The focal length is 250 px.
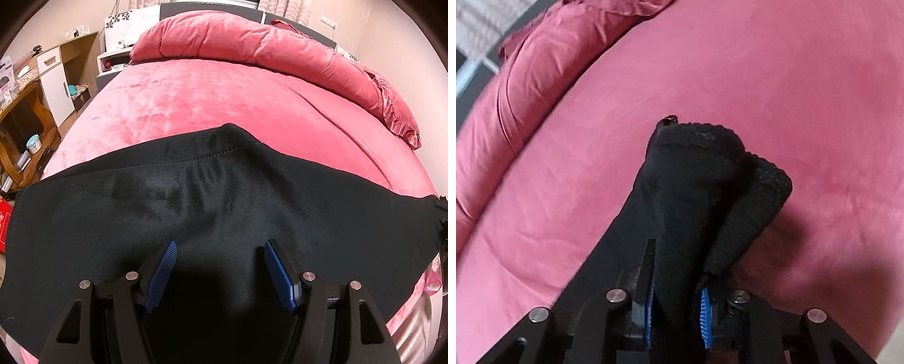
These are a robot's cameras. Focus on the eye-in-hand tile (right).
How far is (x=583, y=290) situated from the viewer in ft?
0.68

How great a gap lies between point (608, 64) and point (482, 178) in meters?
0.46

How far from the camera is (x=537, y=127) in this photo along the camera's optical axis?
607 mm

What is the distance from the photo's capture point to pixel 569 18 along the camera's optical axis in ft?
1.79

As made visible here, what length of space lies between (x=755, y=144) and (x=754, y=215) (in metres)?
0.14

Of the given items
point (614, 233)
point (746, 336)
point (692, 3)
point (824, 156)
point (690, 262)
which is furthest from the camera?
point (692, 3)

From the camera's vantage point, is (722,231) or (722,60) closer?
(722,231)

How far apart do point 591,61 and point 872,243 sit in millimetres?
717

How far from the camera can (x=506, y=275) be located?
1.167ft

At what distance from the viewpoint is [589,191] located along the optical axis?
323 mm

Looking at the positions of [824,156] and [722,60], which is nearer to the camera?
[824,156]

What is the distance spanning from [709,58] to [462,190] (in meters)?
0.72

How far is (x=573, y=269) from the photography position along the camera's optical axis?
26.9 cm

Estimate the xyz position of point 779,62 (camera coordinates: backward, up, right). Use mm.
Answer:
(-255, 139, 117)

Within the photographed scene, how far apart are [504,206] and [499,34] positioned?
158.8 cm

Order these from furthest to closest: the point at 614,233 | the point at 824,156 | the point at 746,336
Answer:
the point at 614,233, the point at 824,156, the point at 746,336

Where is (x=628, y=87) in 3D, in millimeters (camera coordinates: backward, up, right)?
(-417, 166, -89)

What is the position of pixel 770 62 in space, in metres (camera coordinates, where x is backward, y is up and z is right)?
(-0.262, 0.140, 0.107)

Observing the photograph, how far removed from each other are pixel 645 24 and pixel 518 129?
437mm

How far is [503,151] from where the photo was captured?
56.1cm

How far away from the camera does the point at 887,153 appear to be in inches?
5.75

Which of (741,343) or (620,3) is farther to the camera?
(620,3)

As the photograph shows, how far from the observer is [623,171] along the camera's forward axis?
11.97 inches
